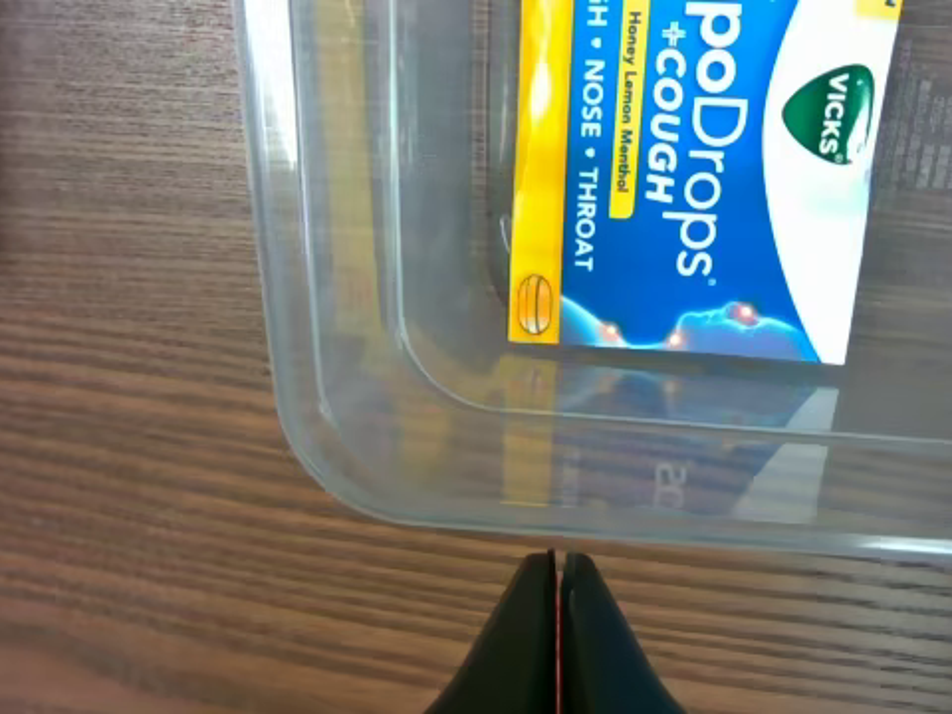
For the gripper to reach the blue-and-yellow cardboard lozenge box located at (703, 102), is the correct image-space direction down or up?
a) down
b) up

b)

Does a move to the right take the gripper toward the blue-and-yellow cardboard lozenge box located at (703, 102)?
a) No
b) Yes

b)

If the camera-carrying gripper advances 10 centimetres, do the fingertips stop short of the point even with the blue-and-yellow cardboard lozenge box located at (703, 102)?
a) No
b) Yes

a)

